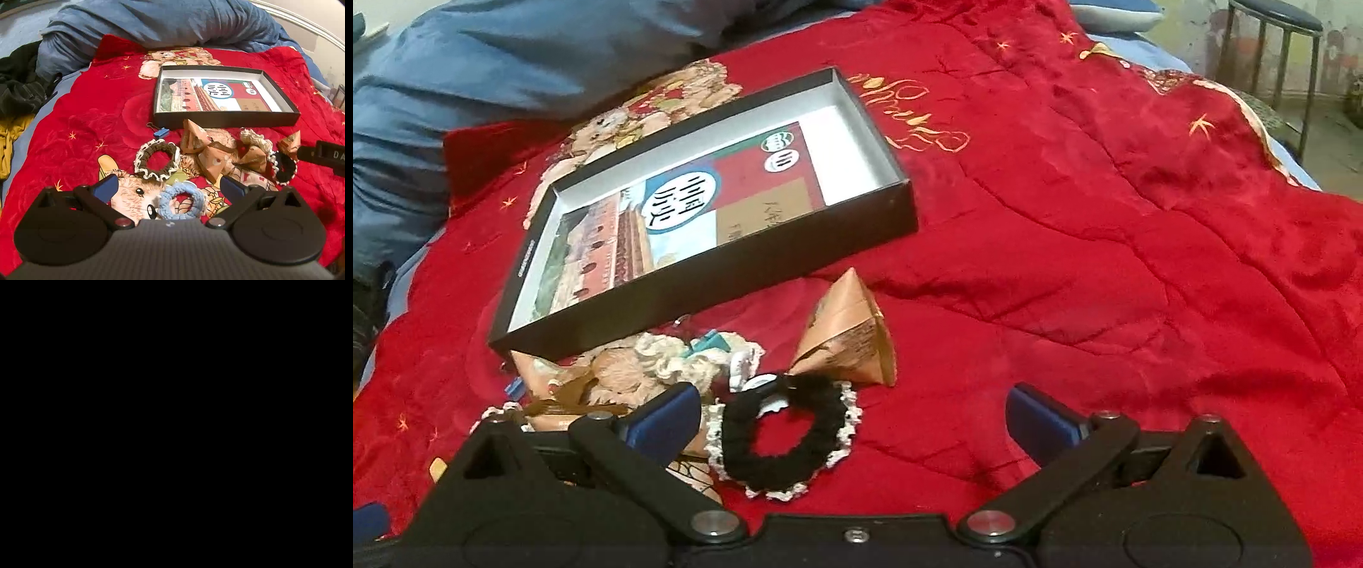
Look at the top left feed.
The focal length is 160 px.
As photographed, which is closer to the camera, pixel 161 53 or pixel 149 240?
pixel 149 240

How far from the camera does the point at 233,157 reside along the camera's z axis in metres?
0.255

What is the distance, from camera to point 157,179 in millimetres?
220

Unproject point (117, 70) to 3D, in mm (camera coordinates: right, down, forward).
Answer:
(-183, -227, 497)

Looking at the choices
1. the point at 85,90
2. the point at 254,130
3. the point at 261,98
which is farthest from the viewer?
the point at 85,90

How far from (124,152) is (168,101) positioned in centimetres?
16.4

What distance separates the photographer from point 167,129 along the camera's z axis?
0.298 metres

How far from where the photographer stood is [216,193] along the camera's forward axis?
0.211m

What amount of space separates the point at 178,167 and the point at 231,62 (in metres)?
0.508

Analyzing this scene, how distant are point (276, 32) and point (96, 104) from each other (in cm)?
94.8

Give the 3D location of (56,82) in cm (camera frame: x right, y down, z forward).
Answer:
(-43.4, -20.7, 47.6)

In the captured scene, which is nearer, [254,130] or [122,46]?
[254,130]

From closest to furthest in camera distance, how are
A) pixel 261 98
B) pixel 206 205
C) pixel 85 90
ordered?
pixel 206 205
pixel 261 98
pixel 85 90

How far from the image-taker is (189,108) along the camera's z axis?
0.342m

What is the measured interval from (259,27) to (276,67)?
0.253 m

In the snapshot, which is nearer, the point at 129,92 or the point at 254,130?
the point at 254,130

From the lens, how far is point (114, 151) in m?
0.262

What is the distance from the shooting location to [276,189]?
18.8 centimetres

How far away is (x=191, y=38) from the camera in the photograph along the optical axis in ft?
1.978

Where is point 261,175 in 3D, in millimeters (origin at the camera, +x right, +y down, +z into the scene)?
(143, 60, 217)

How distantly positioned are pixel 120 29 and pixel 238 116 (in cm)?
54.1

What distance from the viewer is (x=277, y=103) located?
35.5 centimetres

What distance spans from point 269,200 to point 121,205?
187mm
